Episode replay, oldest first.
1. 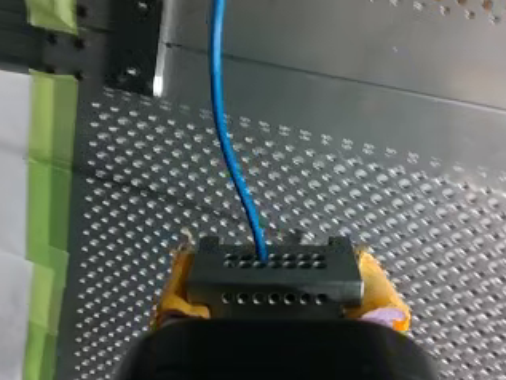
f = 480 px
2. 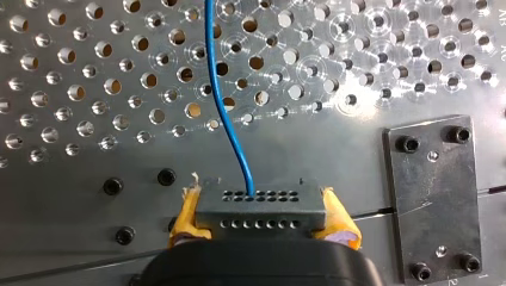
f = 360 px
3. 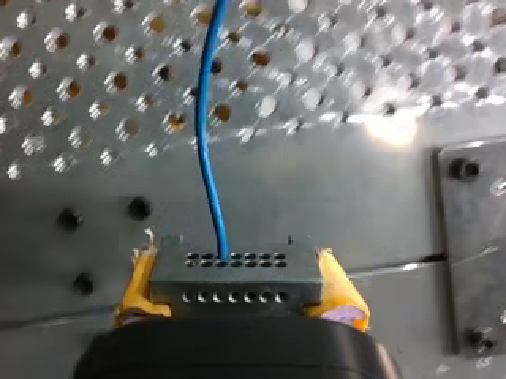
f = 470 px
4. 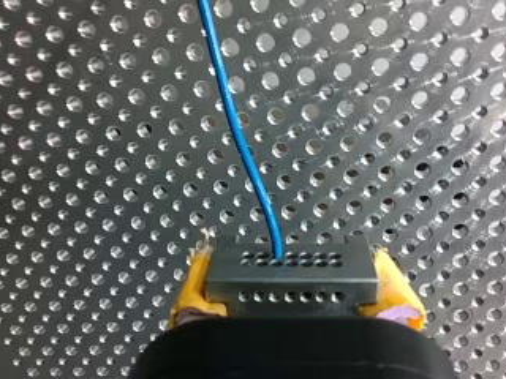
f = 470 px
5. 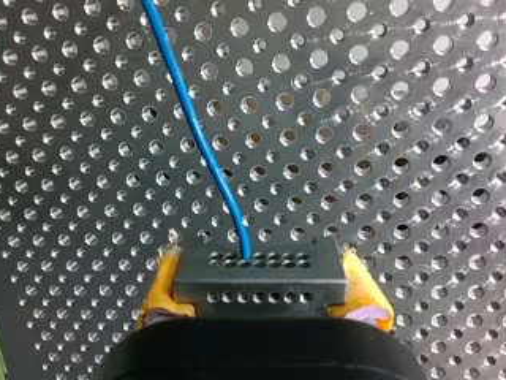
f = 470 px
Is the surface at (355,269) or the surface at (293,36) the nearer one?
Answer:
The surface at (355,269)
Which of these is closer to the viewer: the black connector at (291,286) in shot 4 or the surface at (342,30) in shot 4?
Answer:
The black connector at (291,286) in shot 4
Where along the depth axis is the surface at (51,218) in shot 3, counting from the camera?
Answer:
0.203 meters
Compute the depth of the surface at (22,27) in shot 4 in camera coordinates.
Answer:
0.284 meters
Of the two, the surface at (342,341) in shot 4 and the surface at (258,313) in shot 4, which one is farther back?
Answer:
The surface at (258,313) in shot 4
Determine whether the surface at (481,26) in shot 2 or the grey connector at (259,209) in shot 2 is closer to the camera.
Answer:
The grey connector at (259,209) in shot 2
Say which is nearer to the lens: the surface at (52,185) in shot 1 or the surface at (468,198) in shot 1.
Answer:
The surface at (468,198) in shot 1
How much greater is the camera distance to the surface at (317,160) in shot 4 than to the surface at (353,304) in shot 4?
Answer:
0.166 meters
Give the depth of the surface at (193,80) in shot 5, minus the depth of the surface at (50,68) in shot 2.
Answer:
0.072 meters
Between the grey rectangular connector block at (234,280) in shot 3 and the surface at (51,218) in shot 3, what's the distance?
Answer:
0.126 meters
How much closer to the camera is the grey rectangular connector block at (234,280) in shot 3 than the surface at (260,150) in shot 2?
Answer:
0.099 meters
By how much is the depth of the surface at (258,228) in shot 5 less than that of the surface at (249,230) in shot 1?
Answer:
0.195 meters
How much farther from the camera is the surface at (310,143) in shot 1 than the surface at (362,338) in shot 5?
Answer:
0.369 meters
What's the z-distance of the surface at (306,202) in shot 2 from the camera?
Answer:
0.114 meters
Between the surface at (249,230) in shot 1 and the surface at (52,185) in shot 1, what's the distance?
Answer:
0.220 meters
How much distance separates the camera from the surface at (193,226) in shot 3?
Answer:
0.208 meters
